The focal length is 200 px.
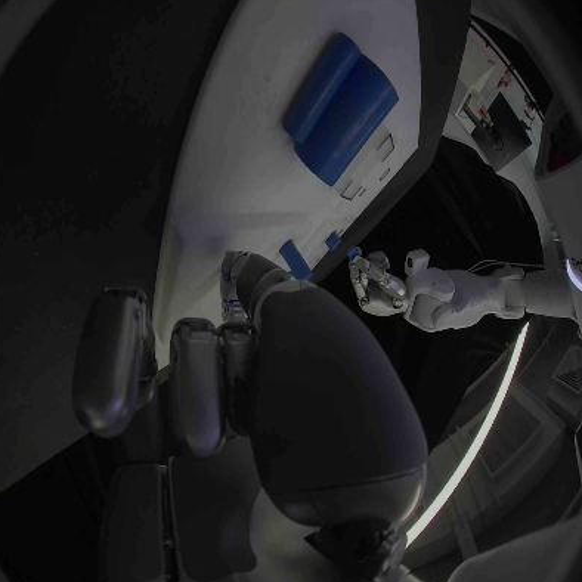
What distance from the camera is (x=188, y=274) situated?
0.113 metres

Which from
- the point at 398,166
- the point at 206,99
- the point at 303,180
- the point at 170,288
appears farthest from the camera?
the point at 398,166

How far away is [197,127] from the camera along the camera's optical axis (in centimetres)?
6.5

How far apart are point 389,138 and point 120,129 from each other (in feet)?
0.606

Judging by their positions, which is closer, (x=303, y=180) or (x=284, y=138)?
(x=284, y=138)

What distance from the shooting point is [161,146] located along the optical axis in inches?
2.53

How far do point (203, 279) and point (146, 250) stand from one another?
0.044 m

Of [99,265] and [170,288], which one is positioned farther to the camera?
[170,288]

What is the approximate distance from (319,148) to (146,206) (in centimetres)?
8.8

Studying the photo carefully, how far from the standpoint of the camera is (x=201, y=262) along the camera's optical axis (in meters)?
0.117

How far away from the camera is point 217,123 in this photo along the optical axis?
0.228 ft

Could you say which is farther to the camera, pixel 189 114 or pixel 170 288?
pixel 170 288

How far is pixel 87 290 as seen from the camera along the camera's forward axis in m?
0.074

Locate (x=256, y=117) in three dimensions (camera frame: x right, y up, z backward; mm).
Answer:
(-14, 65, -80)

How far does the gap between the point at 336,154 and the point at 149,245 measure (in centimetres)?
10.9

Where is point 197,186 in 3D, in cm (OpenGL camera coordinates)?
(-4.4, 4.2, -8.6)

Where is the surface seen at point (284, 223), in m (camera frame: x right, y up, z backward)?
(-0.005, 0.046, -0.167)

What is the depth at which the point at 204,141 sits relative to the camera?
0.234 feet

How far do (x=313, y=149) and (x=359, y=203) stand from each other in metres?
0.234

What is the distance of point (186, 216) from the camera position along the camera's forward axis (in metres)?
0.094

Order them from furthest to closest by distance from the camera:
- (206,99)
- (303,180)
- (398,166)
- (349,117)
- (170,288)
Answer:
(398,166)
(303,180)
(170,288)
(349,117)
(206,99)

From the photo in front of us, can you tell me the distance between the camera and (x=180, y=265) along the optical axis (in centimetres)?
10.1

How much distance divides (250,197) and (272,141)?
0.034 meters
